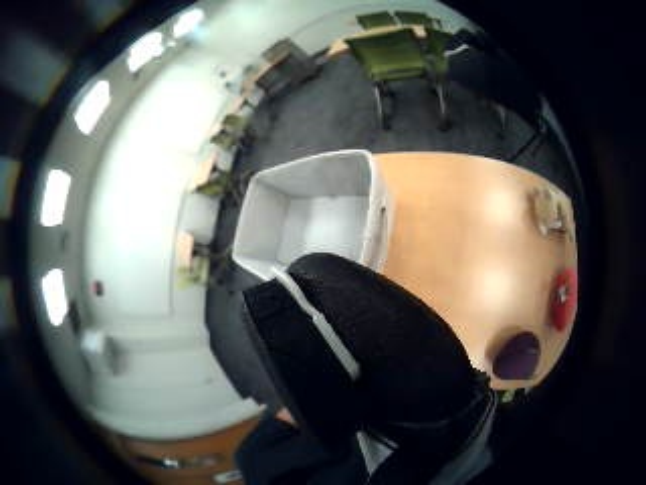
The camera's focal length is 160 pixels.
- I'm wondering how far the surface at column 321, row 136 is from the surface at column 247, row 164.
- roughly 1.59m
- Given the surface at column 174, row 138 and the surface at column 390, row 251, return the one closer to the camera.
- the surface at column 390, row 251
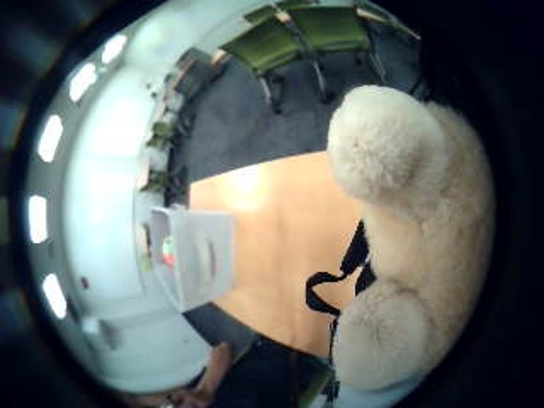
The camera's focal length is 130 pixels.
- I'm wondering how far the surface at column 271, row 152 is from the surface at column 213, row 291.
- roughly 1.16m
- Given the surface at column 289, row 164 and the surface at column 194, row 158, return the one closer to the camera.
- the surface at column 289, row 164
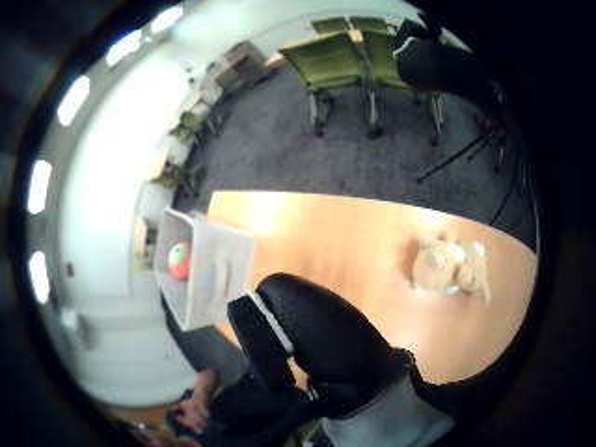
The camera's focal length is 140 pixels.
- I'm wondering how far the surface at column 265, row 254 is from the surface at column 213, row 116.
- roughly 3.45m
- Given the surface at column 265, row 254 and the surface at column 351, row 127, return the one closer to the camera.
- the surface at column 265, row 254
